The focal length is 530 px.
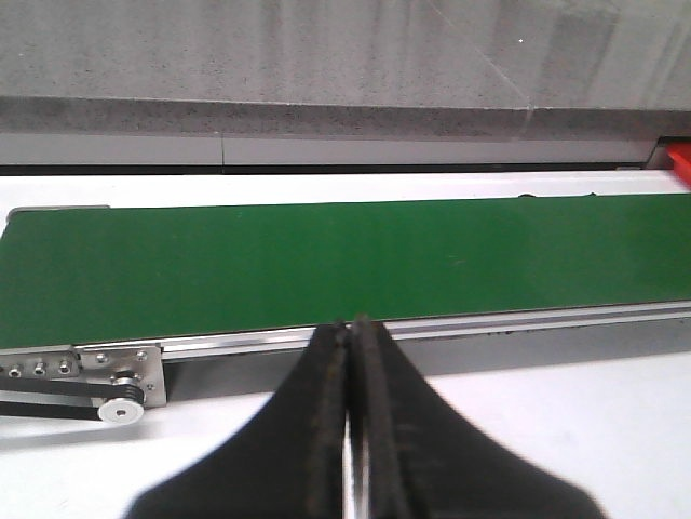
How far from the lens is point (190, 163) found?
640mm

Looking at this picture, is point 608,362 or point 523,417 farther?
point 608,362

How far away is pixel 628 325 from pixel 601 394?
0.319 ft

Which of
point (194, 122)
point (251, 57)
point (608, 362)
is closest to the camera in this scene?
point (608, 362)

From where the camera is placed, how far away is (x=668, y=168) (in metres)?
0.765

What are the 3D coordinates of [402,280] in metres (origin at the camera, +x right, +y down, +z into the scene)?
(0.045, 0.036, 0.425)

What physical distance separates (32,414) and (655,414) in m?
0.460

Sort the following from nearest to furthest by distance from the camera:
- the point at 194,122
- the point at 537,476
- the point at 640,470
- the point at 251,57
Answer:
the point at 537,476
the point at 640,470
the point at 194,122
the point at 251,57

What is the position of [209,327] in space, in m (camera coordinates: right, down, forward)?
(-0.095, 0.064, 0.370)

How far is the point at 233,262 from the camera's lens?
42.4 cm

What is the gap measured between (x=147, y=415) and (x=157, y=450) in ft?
0.097

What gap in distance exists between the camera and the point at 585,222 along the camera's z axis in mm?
508

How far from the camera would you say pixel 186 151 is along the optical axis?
628mm

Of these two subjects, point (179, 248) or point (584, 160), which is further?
point (584, 160)

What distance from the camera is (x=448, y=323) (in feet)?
1.316

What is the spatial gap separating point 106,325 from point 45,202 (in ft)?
0.909

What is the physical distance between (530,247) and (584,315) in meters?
0.078

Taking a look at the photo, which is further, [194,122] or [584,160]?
[584,160]

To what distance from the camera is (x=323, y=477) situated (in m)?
0.064

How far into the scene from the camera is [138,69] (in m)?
0.631

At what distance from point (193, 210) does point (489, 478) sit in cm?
43.8

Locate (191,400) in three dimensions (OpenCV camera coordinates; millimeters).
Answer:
(-117, 124, 402)

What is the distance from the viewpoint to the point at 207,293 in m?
0.394
